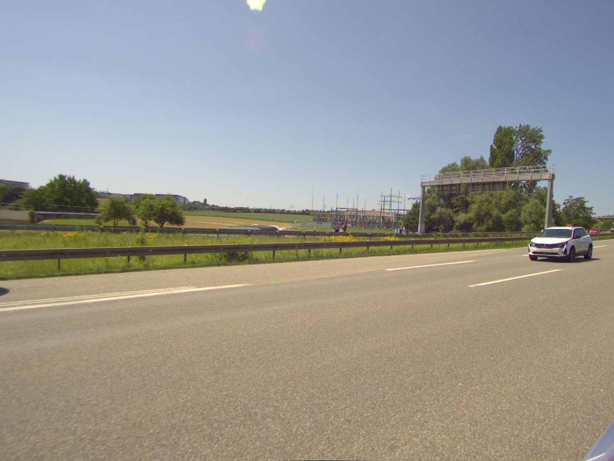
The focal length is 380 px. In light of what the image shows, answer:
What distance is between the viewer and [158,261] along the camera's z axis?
15.4 metres

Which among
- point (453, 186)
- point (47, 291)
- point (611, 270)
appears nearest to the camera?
point (47, 291)

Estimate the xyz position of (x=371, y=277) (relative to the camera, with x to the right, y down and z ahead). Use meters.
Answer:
(1.96, 1.38, 11.50)

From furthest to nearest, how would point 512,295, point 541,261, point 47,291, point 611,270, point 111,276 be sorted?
point 541,261, point 611,270, point 111,276, point 47,291, point 512,295

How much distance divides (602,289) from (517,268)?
17.6ft

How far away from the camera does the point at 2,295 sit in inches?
346

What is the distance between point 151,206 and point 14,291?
242 ft

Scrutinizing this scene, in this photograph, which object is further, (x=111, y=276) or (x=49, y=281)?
(x=111, y=276)

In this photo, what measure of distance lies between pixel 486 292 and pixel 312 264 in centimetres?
791

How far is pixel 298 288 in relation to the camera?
9.50 m

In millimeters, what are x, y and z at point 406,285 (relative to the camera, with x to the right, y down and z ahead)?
(2613, 1394, 9883)

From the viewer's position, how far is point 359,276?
11.7 meters

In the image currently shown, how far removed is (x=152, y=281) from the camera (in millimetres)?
10633

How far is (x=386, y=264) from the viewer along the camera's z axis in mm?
15553

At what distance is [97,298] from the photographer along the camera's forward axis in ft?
27.1

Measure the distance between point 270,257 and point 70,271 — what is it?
7208mm

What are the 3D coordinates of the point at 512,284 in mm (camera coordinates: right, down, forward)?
(5457, 1387, 9877)

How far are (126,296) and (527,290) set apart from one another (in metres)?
9.25

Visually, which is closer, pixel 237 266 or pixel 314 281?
pixel 314 281

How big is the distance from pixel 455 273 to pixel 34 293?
11661 millimetres

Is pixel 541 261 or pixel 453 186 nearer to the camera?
pixel 541 261

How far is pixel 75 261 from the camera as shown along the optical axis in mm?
13529

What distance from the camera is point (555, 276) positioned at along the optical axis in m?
11.4
